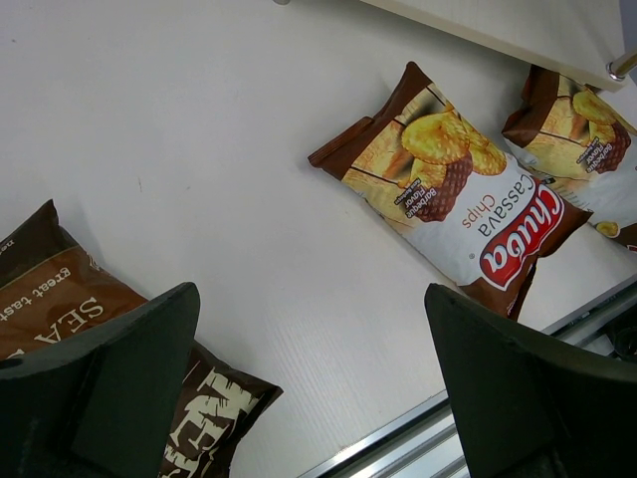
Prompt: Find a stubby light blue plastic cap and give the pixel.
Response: not visible

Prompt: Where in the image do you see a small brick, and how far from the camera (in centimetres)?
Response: not in the image

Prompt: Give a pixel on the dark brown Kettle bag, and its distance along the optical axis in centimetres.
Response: (60, 299), 29.4 cm

